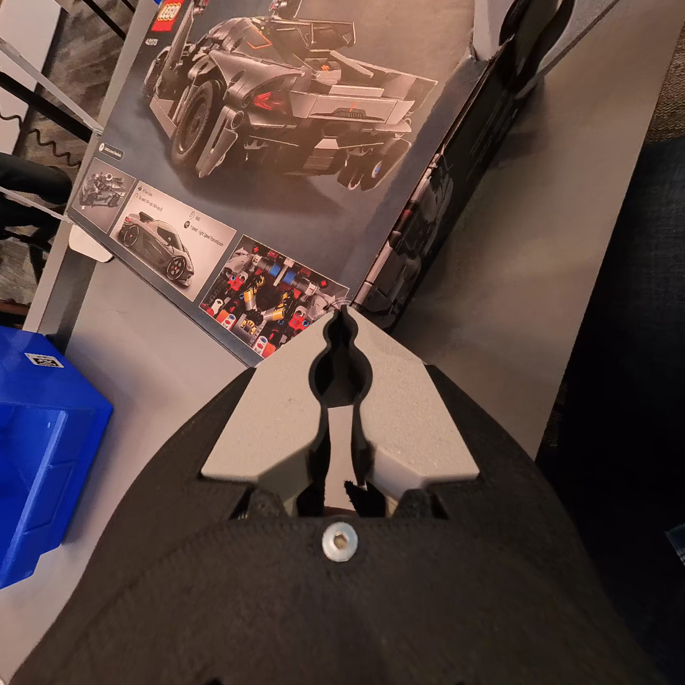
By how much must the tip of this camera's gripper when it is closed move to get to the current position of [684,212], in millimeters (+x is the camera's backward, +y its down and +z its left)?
(-26, -65, -211)

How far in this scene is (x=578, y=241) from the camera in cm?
16.8

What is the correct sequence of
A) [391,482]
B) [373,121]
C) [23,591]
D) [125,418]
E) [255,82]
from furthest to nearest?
[23,591], [125,418], [255,82], [373,121], [391,482]

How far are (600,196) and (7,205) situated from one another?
2.531 metres

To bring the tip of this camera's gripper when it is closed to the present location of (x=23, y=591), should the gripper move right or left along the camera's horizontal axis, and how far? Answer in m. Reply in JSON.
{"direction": "left", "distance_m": 0.415}

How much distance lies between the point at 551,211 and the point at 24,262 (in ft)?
12.378

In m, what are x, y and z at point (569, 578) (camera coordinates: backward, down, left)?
(-0.048, 0.039, -0.038)

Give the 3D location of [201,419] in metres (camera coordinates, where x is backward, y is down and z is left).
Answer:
(-0.077, 0.021, 0.038)

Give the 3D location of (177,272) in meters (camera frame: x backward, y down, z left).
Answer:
(-0.218, -0.053, 0.125)

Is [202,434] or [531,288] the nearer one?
[202,434]

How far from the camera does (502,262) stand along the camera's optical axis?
18.4 centimetres

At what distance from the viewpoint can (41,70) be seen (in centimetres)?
304.7

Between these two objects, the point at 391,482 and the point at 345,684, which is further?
the point at 391,482

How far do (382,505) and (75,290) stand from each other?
54.1cm

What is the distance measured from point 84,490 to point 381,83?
50.2cm

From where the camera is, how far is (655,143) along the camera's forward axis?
209 millimetres

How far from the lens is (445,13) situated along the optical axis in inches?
6.14

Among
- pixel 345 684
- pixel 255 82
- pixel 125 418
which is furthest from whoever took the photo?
pixel 125 418

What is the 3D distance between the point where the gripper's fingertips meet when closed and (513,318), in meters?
0.108

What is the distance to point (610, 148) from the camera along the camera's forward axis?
6.61 inches

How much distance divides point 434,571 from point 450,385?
5.1 cm

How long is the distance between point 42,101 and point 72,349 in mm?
1787

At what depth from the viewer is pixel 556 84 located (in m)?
0.186

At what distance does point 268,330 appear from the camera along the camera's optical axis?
171 mm

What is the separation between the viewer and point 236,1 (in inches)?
9.46

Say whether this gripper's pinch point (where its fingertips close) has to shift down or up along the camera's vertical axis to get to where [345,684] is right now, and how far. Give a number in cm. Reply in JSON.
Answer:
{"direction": "down", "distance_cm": 5.8}

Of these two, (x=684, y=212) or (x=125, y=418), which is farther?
(x=125, y=418)
